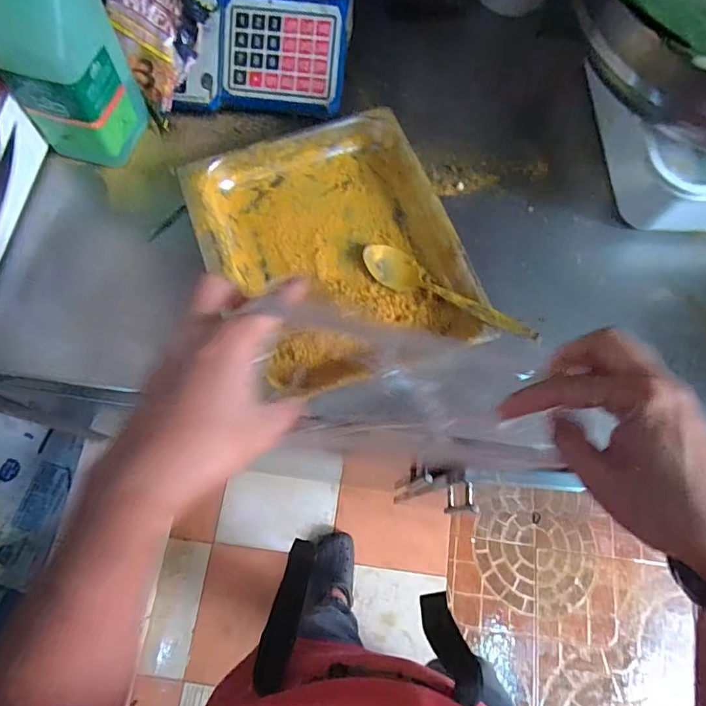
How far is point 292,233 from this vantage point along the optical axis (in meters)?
0.49

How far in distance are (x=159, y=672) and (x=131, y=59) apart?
1207mm

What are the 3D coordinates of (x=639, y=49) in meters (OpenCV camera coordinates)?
(0.258, -0.274, 0.424)

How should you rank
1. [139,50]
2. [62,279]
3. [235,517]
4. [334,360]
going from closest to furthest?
[334,360] < [139,50] < [62,279] < [235,517]

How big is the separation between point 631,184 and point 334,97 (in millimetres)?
326

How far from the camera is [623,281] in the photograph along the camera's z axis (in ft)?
1.59

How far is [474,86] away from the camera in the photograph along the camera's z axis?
65.9 centimetres

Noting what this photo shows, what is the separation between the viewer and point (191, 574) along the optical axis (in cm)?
113.2

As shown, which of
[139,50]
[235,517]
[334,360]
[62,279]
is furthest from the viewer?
[235,517]

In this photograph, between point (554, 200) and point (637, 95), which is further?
point (554, 200)

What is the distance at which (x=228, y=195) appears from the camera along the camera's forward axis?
0.50m

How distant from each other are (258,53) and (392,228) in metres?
0.24

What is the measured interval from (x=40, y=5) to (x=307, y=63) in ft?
0.81

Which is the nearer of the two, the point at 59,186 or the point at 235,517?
the point at 59,186

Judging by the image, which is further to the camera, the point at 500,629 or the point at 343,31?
the point at 500,629

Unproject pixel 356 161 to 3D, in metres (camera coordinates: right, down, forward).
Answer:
(0.004, -0.211, 0.519)

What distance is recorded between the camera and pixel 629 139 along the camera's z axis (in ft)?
1.51

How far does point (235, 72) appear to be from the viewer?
521mm

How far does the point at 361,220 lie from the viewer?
0.50m

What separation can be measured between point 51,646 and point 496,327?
376 millimetres

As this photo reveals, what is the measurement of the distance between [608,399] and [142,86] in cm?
53.9

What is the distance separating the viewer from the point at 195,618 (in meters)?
1.12

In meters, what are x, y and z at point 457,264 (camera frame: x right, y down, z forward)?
(0.101, -0.086, 0.458)
